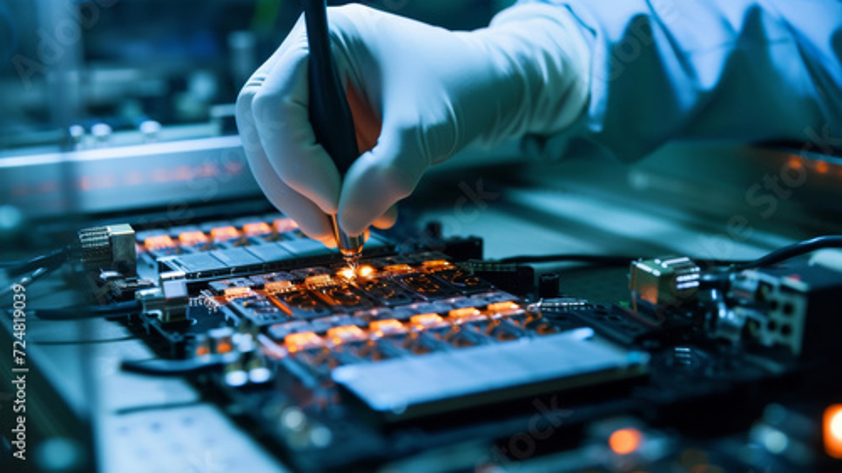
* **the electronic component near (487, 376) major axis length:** 13.5 centimeters
